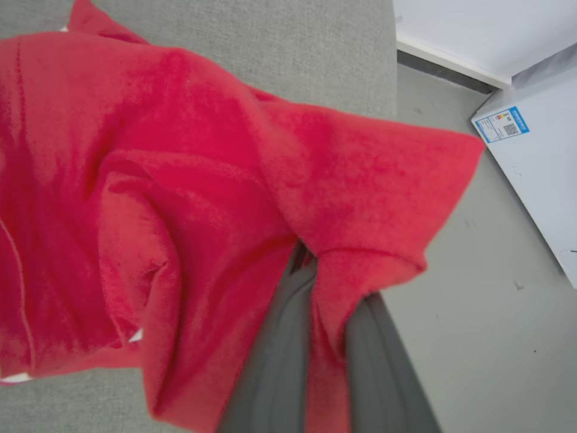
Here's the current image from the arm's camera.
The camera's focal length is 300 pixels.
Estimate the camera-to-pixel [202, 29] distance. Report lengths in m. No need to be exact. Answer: 0.18m
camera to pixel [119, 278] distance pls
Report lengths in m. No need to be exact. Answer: 0.14m
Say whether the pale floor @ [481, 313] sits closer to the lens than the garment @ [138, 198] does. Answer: No
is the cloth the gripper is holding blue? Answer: No, it's red.
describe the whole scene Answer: A gripper reaches in from the bottom and pinches a bunched-up red cloth that lies across a grey textured surface on the left. To the right is a smooth pale grey floor with a few small marks. White panels are in the upper right corner, one with a blue and white label.
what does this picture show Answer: A gripper with dark grey fingers pinching a piece of red fabric over a grey surface.
